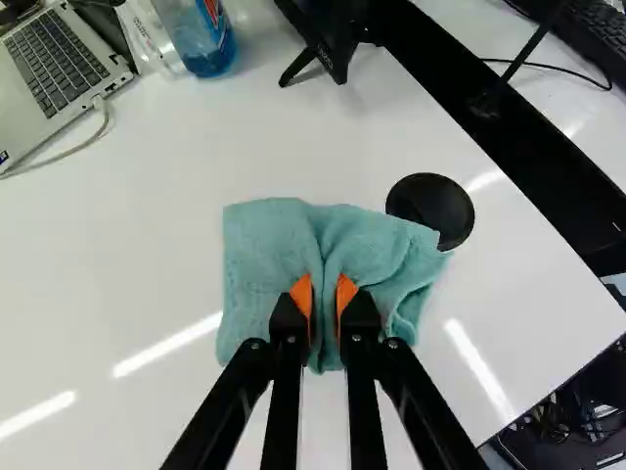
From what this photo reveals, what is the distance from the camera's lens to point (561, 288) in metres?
0.21

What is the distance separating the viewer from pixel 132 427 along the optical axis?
0.19 m

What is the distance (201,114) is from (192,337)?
26.6 centimetres

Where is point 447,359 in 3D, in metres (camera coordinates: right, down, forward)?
(0.106, 0.097, 0.196)

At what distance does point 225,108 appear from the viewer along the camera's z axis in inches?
11.62

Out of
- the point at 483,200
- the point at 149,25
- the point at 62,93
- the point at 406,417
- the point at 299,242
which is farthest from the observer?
the point at 62,93

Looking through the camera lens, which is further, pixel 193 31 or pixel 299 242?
pixel 193 31

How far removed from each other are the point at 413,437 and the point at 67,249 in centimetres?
35.4

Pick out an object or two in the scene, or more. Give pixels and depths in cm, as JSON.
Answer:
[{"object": "towel", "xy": [261, 258], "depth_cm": 20.4}, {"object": "round black disc", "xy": [431, 208], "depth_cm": 24.0}, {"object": "black stand", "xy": [329, 34], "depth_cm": 21.7}]

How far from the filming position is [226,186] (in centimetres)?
26.0

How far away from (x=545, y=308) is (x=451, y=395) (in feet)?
0.38

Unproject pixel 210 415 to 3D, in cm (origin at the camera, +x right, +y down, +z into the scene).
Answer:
(-4.4, 6.7, 9.0)

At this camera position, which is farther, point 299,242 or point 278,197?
point 278,197

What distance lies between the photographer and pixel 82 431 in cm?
18.8

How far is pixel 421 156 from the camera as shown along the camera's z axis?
0.854ft

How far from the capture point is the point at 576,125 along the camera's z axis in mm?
256

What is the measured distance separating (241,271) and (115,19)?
0.35 metres

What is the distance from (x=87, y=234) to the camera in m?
0.25
